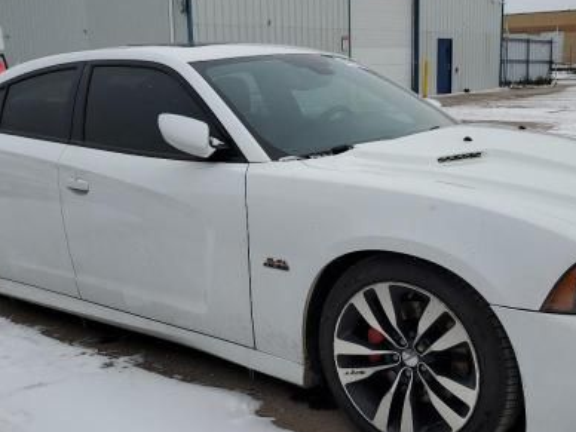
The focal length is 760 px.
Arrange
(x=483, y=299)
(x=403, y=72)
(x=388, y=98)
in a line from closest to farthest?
(x=483, y=299) < (x=388, y=98) < (x=403, y=72)

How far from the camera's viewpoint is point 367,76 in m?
4.08

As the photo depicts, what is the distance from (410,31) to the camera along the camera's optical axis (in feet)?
84.1

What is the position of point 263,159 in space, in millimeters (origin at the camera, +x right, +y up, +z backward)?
(-96, 222, -3053)

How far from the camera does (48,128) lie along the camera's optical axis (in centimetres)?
400

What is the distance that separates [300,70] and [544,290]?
6.23 ft

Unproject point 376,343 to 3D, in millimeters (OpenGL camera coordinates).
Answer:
(323, -467, -2757)

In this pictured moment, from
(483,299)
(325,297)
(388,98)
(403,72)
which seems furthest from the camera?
(403,72)

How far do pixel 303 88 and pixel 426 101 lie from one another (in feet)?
2.76

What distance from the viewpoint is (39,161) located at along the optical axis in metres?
3.90

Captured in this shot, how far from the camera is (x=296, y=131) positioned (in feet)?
10.8

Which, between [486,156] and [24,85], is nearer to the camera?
[486,156]

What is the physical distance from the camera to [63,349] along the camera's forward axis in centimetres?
388

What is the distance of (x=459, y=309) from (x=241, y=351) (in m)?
1.08

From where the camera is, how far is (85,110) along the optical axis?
381 centimetres

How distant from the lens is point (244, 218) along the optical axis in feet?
9.84

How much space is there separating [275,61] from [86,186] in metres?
1.07

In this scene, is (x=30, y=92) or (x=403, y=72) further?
(x=403, y=72)

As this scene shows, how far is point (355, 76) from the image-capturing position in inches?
157

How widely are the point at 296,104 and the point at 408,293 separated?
1189 millimetres

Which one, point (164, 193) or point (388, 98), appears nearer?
point (164, 193)

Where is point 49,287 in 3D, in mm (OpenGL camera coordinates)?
(-1245, -375, -4034)

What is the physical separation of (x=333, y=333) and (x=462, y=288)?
0.59 metres
